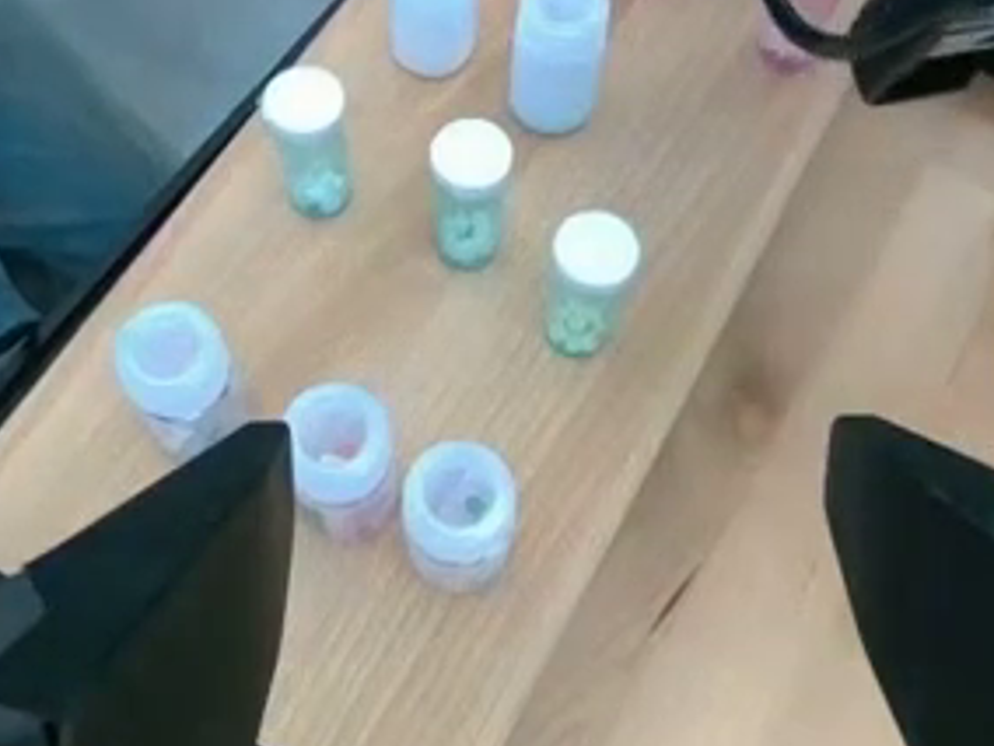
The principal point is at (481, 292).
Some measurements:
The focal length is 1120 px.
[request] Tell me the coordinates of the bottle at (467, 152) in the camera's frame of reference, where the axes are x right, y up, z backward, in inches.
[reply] (-0.3, 1.7, -14.5)
